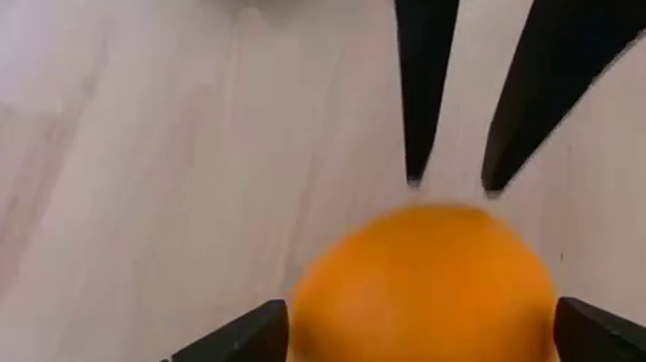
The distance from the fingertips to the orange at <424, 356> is 1.4 centimeters.
